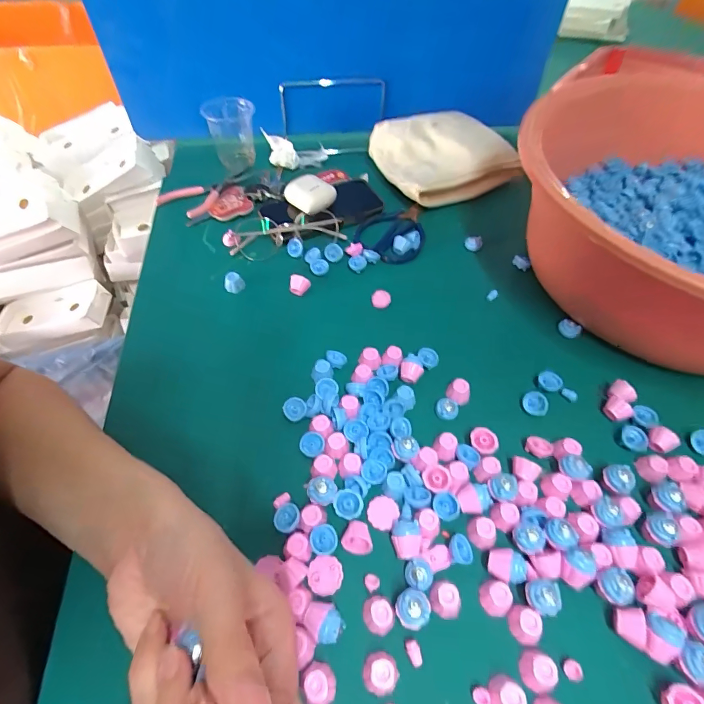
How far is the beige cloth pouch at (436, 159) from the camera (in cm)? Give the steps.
Opposite edges: (378, 169), (514, 147)
Real size ≈ 18.2 cm
Size in pixels = √((514 − 378)² + (169 − 147)²) = 138 px
Focal length ≈ 410 px
Depth = focal length × real size ÷ size in pixels = 410 × 18.2 ÷ 138 = 54.1 cm
